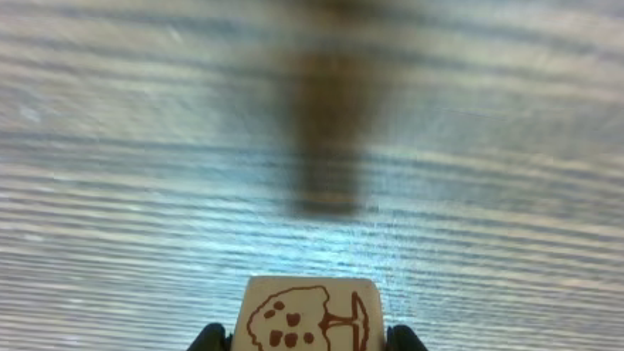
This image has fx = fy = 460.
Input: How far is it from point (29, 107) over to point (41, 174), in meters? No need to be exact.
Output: 0.02 m
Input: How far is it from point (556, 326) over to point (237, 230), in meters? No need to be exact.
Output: 0.11 m
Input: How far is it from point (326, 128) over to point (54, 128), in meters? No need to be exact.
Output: 0.08 m
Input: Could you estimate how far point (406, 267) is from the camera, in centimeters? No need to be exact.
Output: 15 cm
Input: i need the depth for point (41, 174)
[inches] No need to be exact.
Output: 5 in
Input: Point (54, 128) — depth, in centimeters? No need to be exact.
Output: 13 cm
